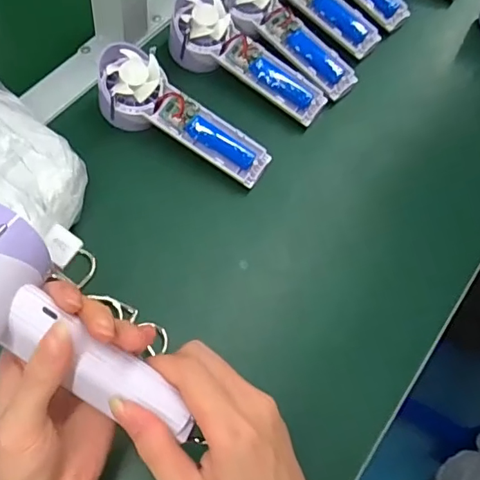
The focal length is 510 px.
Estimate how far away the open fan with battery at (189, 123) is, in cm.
47.7
